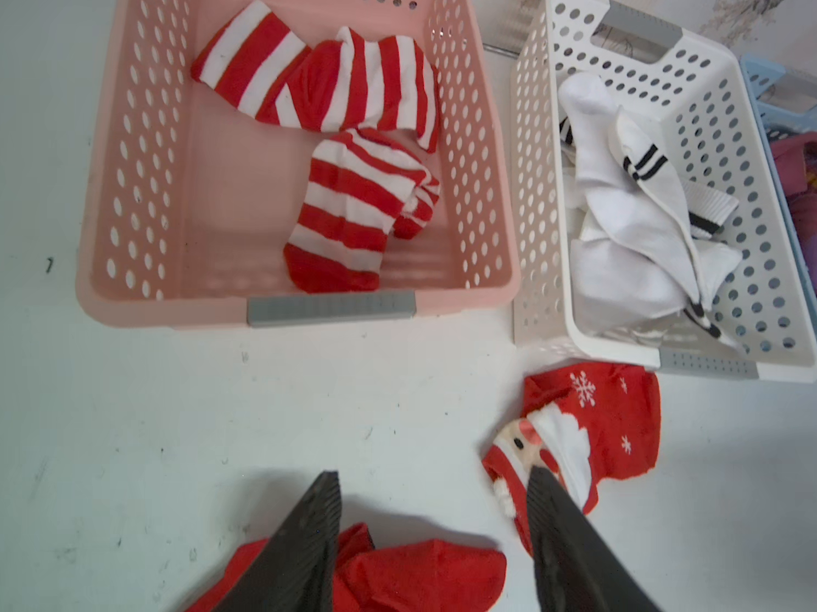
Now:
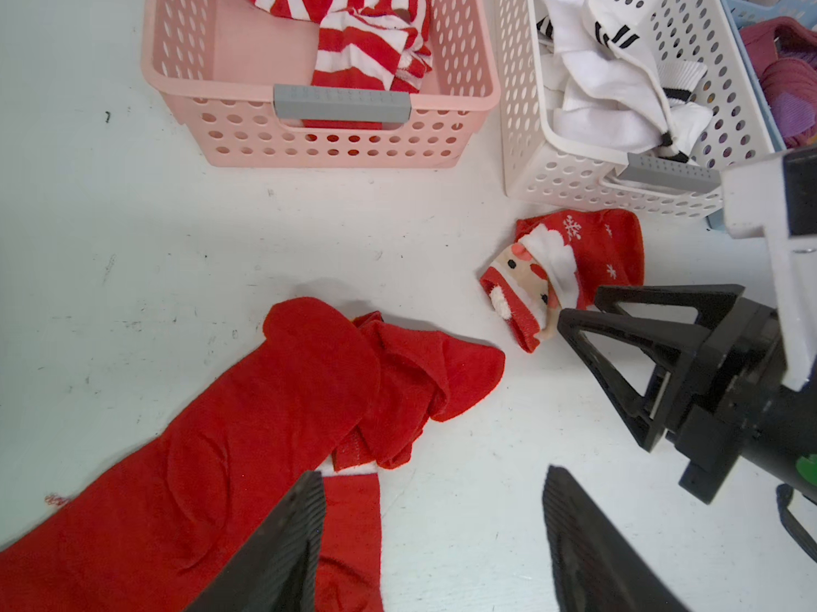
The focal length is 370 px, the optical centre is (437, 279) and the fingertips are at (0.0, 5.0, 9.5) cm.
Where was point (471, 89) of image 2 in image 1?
[486, 270]
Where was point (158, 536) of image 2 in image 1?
out of view
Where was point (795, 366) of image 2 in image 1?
out of view
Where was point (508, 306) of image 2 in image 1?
[513, 504]
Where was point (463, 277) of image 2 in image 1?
[462, 453]
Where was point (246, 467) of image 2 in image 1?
out of view
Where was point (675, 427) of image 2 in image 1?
out of view
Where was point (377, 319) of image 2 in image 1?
[363, 551]
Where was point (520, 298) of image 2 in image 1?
[527, 491]
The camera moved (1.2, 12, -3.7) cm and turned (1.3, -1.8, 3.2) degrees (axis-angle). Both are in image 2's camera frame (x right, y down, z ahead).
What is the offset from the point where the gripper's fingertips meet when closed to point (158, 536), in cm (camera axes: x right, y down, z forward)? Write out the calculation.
Same point in image 1: out of view, so can't triangulate
Depth by eye ≈ 19.2 cm
Right of the camera ≈ -14.5 cm
Down from the camera ≈ 12.6 cm
Offset = (right, down, depth) - fingertips = (-14.5, 12.6, 19.2) - (0.0, 5.0, 9.5) = (-14.5, 7.6, 9.7) cm
Between the fingers? no
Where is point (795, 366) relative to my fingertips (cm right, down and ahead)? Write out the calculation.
Same point in image 1: out of view, so can't triangulate
Depth by eye ≈ 14.8 cm
Right of the camera ≈ 14.4 cm
Down from the camera ≈ 3.3 cm
Offset = (right, down, depth) - fingertips = (14.4, 3.3, 14.8) - (0.0, 5.0, 9.5) = (14.4, -1.7, 5.3) cm
Between the fingers? no
